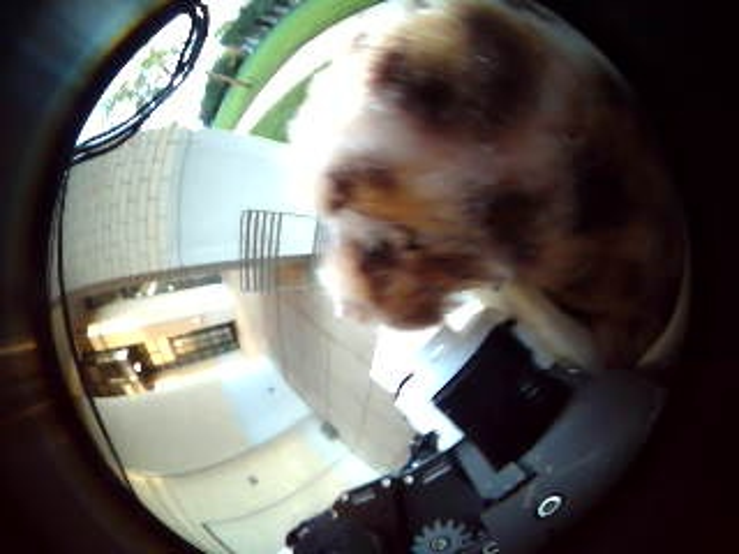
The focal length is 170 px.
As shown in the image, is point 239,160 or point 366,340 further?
point 366,340

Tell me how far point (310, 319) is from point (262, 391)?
236.6 centimetres

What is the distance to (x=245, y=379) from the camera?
2.831m

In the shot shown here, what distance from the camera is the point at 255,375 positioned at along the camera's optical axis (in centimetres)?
299.8

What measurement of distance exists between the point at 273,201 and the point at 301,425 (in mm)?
3309

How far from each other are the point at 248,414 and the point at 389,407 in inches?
105.96

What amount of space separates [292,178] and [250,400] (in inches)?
146.51

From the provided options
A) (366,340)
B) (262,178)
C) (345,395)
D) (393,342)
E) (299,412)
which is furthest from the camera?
(299,412)

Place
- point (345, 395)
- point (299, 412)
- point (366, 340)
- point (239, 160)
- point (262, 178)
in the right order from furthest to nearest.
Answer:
point (299, 412), point (345, 395), point (366, 340), point (262, 178), point (239, 160)

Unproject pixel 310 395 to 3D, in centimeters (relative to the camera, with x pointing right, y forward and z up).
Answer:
(-91.8, 239.3, -199.7)

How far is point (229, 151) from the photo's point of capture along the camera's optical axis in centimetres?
71.0

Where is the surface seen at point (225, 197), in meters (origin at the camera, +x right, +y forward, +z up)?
(-0.819, 0.781, 0.434)

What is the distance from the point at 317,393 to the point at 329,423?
65.0 cm

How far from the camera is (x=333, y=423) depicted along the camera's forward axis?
83.60 inches

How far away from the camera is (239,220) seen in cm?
88.0

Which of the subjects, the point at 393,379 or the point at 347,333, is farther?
the point at 347,333

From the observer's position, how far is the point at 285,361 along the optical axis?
276.3cm

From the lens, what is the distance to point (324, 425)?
221.5 cm

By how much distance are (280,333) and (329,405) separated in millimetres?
1372

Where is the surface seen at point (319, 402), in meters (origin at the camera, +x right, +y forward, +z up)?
(-0.726, 2.238, -1.991)

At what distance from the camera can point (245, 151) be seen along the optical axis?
2.568 ft

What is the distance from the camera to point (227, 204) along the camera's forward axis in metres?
0.803

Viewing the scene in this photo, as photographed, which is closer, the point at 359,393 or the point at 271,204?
the point at 271,204
